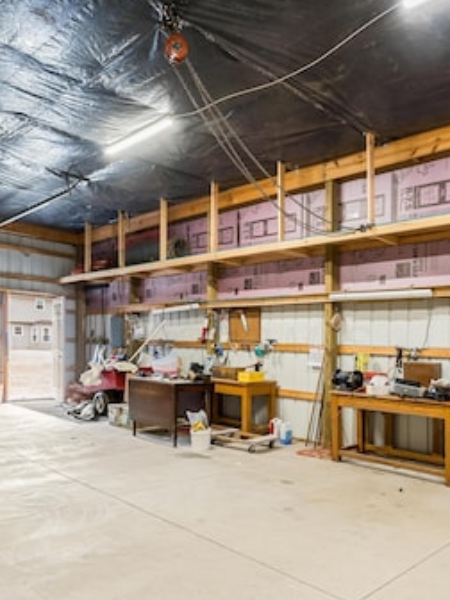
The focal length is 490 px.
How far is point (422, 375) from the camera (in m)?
4.758
